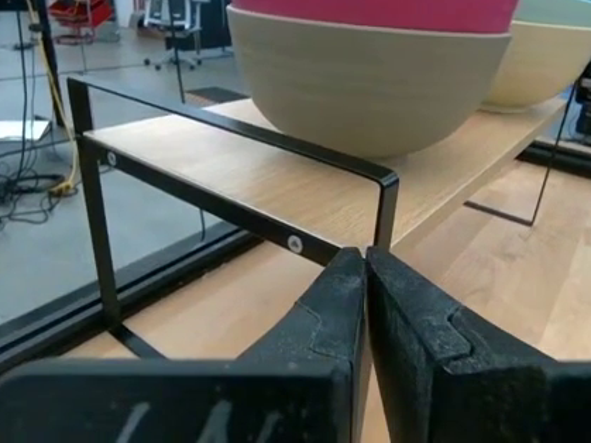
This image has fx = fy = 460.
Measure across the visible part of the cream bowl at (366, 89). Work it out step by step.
True size ≈ 12.0 cm
Edges: (243, 76), (482, 100)
Apparent size = sqrt((482 - 243)^2 + (100 - 76)^2) = 240 px
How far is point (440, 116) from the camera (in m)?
0.221
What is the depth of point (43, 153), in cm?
266.0
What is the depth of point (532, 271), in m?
0.436
